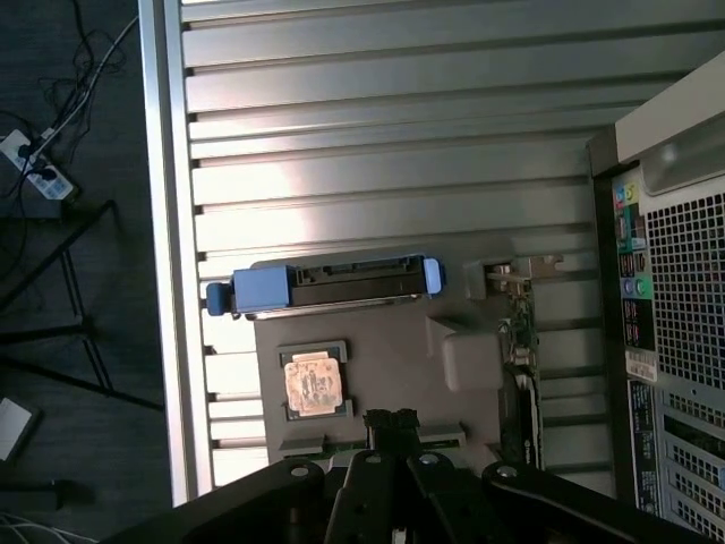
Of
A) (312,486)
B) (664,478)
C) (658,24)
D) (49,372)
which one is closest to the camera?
(312,486)

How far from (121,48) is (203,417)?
1.25m

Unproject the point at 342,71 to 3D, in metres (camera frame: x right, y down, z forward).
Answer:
(-0.016, -0.174, 0.375)

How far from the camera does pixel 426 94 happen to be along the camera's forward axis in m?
0.37

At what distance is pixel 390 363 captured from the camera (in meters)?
0.36

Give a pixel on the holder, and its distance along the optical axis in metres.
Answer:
(280, 288), 0.215 metres

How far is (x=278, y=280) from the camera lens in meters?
0.21

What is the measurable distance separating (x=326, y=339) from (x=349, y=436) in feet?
0.27

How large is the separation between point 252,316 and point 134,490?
4.119ft

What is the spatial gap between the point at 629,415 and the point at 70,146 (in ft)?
4.69

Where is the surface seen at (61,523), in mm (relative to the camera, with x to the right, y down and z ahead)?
(-833, 682, 1228)

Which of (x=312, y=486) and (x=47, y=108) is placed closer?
(x=312, y=486)

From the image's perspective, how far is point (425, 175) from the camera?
0.37 m

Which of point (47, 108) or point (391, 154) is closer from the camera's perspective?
point (391, 154)

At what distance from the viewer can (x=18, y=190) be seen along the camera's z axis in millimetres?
1209

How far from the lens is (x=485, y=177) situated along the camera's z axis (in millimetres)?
370

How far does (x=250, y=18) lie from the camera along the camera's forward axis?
0.38 m

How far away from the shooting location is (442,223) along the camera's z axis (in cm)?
37.0
